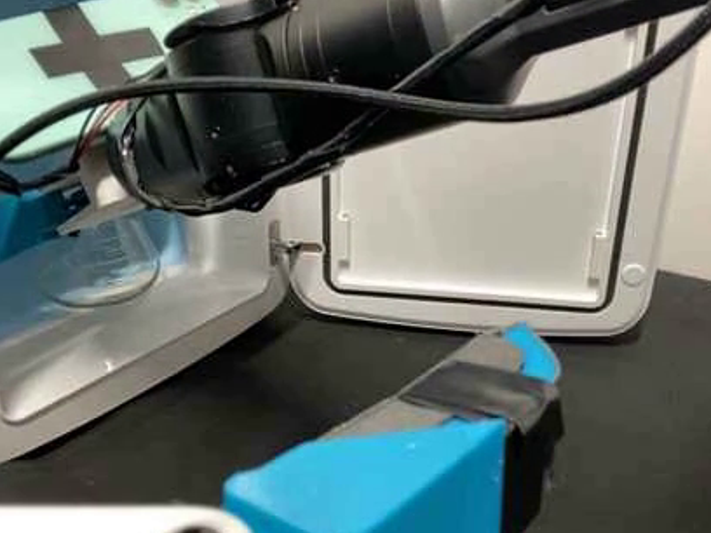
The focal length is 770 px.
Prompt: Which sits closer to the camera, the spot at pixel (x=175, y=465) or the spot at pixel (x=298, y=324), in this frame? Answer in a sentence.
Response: Of the spot at pixel (x=298, y=324) and the spot at pixel (x=175, y=465), the one nearer the lens is the spot at pixel (x=175, y=465).

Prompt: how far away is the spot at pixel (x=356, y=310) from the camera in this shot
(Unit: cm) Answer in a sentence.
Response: Relative to the camera, the spot at pixel (x=356, y=310) sits at a depth of 58.0 cm.

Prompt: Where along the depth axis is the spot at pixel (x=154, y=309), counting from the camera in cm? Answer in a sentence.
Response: Measured from the camera, the spot at pixel (x=154, y=309) is 55.0 cm away.

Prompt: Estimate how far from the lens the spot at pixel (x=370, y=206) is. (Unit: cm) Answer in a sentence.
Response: The range from the camera to the spot at pixel (x=370, y=206) is 55.1 cm.

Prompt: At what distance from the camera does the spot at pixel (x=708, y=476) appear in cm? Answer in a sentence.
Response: Along the camera's viewing axis, the spot at pixel (x=708, y=476) is 42.5 cm out.

